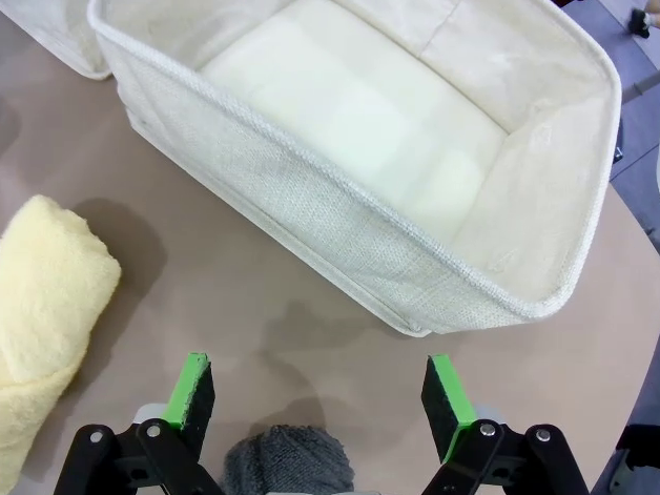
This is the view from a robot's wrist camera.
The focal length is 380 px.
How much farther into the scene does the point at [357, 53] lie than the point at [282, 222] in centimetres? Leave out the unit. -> 7.0
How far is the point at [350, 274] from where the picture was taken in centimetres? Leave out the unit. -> 22.7
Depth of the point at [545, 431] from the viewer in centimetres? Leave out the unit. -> 8.5
